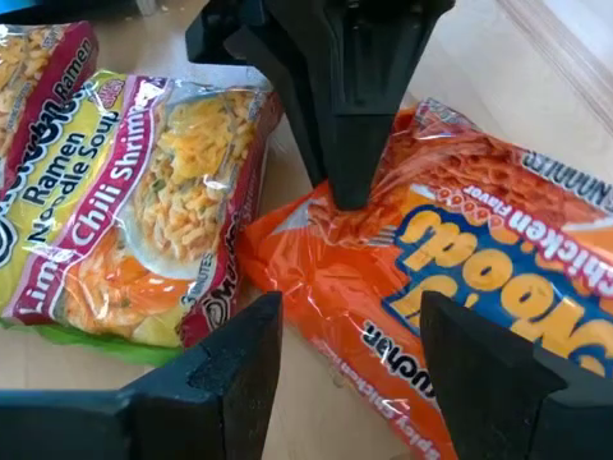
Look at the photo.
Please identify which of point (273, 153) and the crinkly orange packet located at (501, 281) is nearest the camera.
The crinkly orange packet located at (501, 281).

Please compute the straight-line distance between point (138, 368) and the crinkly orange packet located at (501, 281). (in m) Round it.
0.14 metres.

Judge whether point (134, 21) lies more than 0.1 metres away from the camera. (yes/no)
Yes.

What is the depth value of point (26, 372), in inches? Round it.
7 inches.

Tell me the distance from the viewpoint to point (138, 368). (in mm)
164 millimetres.

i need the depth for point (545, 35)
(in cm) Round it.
24 centimetres.

